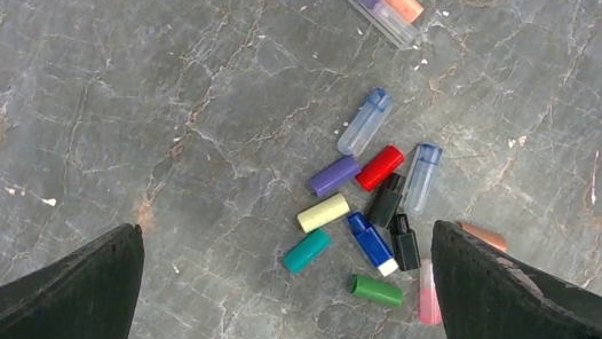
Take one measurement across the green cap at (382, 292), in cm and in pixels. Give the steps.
True span: about 3.3 cm
Endpoints: (352, 283), (402, 298)
Apparent span = sqrt((402 - 352)^2 + (298 - 283)^2) = 52 px
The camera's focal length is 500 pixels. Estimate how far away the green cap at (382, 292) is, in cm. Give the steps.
Distance from the camera = focal length * true span / apparent span = 500 * 3.3 / 52 = 31.7 cm
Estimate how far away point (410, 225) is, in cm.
30.7
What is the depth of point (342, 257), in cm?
30.7
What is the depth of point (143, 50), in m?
0.29
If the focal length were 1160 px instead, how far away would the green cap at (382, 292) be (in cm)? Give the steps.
Distance from the camera = focal length * true span / apparent span = 1160 * 3.3 / 52 = 73.6 cm
